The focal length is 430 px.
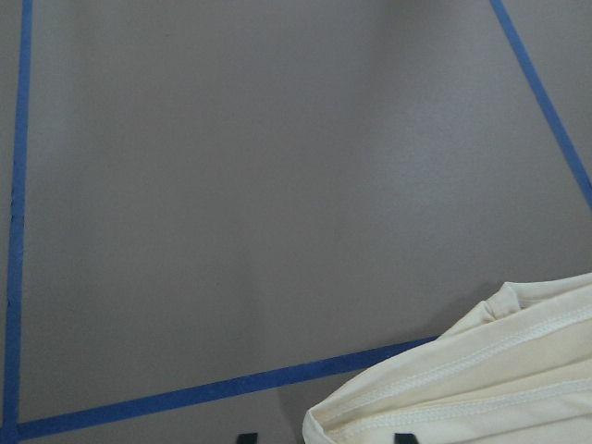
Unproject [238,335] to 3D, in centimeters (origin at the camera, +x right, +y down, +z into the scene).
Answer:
(-3.7, 7.0, 27.3)

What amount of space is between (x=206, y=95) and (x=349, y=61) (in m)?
0.117

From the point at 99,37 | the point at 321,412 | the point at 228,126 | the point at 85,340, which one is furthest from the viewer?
the point at 99,37

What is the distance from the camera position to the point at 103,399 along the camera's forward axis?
0.860ft

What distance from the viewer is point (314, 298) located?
280 millimetres

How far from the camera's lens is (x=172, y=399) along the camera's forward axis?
261 millimetres

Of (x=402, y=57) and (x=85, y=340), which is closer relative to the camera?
(x=85, y=340)

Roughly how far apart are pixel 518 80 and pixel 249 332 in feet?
0.914

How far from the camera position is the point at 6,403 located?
10.34 inches

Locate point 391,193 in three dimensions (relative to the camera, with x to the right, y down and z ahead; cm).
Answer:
(6.7, -2.2, 30.4)

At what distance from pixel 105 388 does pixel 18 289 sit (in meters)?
0.094

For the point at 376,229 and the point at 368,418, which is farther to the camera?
the point at 376,229

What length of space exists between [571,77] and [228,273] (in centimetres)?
30.2

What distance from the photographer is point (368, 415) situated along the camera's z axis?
9.81 inches

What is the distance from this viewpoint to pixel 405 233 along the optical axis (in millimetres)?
293

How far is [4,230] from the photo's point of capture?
0.303m

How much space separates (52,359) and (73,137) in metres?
0.163

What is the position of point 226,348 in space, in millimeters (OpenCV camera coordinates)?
(-44, 78, 270)

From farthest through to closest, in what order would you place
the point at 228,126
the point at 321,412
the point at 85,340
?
1. the point at 228,126
2. the point at 85,340
3. the point at 321,412

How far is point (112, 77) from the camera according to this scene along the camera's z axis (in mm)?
348

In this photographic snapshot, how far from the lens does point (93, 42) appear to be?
36.1cm

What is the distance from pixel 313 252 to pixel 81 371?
0.538 ft

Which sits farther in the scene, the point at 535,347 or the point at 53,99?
the point at 53,99
